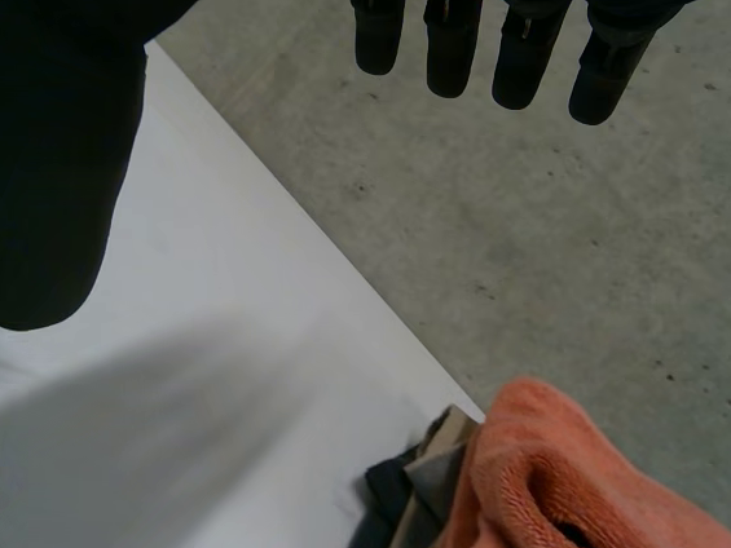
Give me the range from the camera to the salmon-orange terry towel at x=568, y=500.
~7.8 in
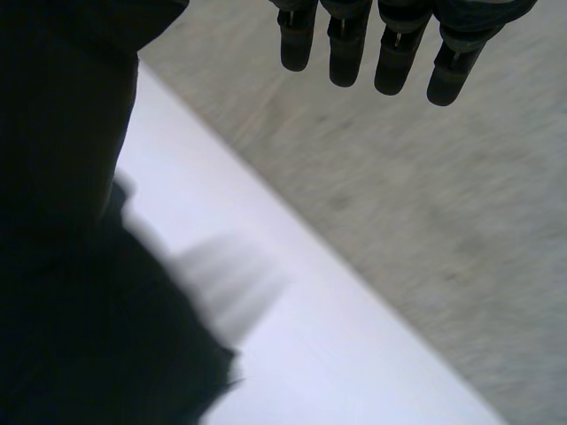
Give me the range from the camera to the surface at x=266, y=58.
~22.5 in
